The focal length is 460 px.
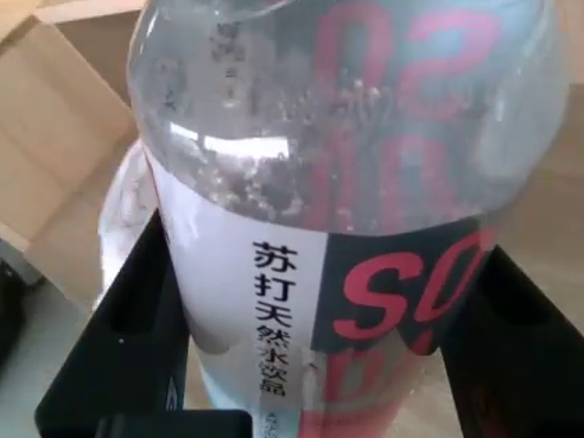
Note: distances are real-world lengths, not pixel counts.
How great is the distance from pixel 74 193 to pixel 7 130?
0.493ft

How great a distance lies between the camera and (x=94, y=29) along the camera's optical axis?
774 millimetres

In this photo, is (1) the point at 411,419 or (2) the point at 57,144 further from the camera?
(2) the point at 57,144

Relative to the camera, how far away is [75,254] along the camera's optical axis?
67.8 cm

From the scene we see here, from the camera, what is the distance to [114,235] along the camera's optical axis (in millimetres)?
545

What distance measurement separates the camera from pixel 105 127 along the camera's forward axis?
0.84 meters

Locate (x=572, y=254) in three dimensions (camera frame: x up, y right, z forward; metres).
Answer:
(-0.030, 0.233, 0.389)

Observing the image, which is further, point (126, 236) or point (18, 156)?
point (18, 156)

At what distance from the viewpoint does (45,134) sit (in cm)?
77.1

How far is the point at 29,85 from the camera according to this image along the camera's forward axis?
0.73 meters

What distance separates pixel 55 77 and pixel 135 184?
362mm

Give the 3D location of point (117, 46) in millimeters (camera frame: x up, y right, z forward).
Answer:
(320, -324, 813)

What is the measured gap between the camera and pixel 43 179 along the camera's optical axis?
789 mm

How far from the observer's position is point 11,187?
755 millimetres

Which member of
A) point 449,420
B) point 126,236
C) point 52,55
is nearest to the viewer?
point 449,420

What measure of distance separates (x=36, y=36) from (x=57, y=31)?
0.04 meters

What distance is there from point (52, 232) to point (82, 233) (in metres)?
0.09
